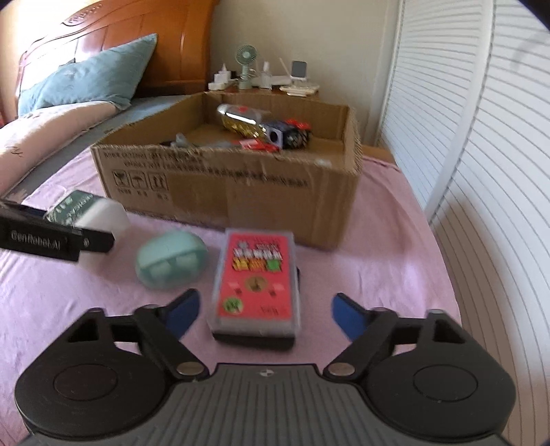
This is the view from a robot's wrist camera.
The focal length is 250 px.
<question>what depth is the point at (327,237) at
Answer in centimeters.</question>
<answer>Approximately 19.9 cm</answer>
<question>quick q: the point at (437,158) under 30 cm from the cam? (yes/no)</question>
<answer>No</answer>
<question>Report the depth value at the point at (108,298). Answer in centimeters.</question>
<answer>Approximately 16.7 cm</answer>
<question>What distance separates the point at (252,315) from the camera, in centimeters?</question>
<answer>Approximately 14.5 cm</answer>
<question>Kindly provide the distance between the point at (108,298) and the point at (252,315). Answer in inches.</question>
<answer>Approximately 4.6 in</answer>
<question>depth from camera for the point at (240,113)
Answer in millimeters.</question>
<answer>Approximately 334 mm</answer>
